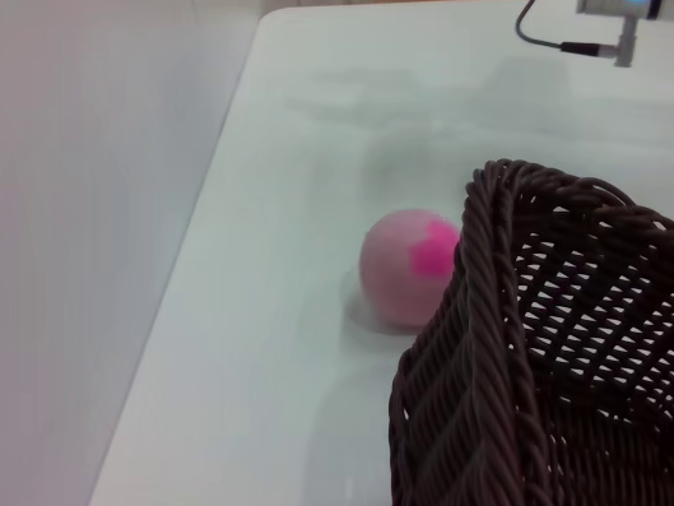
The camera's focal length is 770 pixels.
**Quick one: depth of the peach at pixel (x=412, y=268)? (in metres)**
0.403 metres from the camera.

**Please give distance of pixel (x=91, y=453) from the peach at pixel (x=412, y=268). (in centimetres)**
Estimated: 18.2 centimetres.

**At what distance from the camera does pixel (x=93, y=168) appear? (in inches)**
The depth is 14.6 inches.

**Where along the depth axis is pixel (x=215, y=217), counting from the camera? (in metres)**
Somewhere near 0.523 metres.

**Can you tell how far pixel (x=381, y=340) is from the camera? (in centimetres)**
That's 43.1 centimetres.

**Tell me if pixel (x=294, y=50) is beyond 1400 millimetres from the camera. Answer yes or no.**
no

